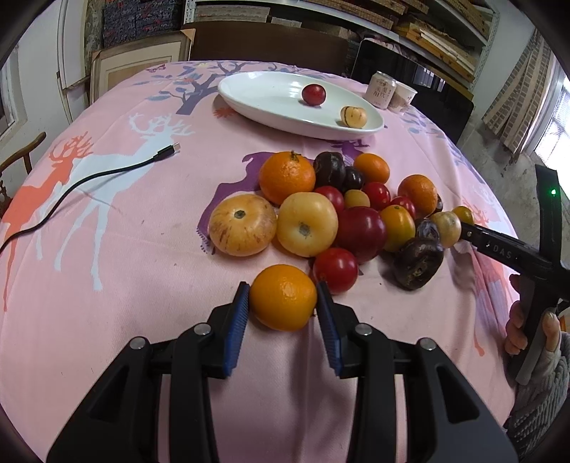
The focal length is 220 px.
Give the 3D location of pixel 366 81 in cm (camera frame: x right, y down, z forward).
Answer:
(110.1, -201.8, 220.0)

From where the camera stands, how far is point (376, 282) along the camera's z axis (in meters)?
0.15

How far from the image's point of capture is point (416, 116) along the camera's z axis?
47.0 cm

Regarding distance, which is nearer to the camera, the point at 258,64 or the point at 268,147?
the point at 268,147

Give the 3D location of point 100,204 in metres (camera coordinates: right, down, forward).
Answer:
(-0.156, -0.026, 0.140)

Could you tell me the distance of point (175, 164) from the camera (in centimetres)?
18.6

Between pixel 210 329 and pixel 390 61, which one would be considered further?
pixel 390 61

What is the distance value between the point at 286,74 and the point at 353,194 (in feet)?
1.10

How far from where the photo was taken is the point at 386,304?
0.474 feet

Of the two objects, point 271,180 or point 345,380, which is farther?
point 271,180

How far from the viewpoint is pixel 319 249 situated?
0.14 m

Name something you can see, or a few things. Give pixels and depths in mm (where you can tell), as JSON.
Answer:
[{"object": "white oval plate", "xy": [249, 103]}, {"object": "yellow fruit", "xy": [352, 116], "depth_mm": 265}, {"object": "black cable", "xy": [89, 177]}, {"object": "red fruit", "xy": [314, 94], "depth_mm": 292}, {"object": "small orange", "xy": [283, 303], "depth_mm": 105}]

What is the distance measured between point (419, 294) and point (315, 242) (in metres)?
0.11

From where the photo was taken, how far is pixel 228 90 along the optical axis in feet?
0.85

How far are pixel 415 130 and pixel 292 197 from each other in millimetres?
461

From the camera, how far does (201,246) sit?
0.14 metres

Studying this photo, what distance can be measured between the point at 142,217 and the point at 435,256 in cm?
22.5

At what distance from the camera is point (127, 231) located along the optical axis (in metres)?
0.14
